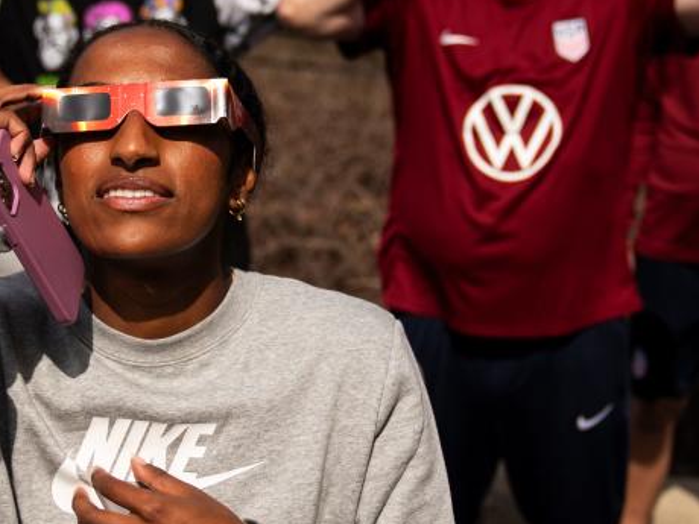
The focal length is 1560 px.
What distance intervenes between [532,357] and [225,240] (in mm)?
1528

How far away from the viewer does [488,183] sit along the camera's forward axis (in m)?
3.48

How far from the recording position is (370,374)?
2.06 meters

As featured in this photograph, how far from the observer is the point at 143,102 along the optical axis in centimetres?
197

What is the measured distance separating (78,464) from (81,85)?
49 centimetres

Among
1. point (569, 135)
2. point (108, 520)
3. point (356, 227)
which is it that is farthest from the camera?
point (356, 227)

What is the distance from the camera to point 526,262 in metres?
3.47

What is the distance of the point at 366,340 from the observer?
208 cm

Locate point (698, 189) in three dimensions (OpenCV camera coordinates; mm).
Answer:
(954, -200, 4393)

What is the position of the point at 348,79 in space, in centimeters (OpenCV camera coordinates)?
(-1, -122, 1051)

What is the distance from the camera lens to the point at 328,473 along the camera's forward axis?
2038mm

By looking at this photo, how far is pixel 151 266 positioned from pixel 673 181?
2701mm

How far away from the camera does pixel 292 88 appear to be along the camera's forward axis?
394 inches

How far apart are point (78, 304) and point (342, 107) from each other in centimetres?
729

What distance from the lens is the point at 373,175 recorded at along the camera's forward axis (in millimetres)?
7760

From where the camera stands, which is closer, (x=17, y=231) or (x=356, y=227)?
(x=17, y=231)

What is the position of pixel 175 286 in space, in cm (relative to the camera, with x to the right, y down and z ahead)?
(-23, 3, 204)

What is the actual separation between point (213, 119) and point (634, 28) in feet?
5.97

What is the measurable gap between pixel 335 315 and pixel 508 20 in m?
1.59

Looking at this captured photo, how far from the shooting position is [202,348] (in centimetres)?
203

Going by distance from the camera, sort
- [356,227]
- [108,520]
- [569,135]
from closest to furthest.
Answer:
[108,520] < [569,135] < [356,227]

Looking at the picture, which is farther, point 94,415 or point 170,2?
point 170,2

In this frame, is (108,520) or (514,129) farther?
(514,129)
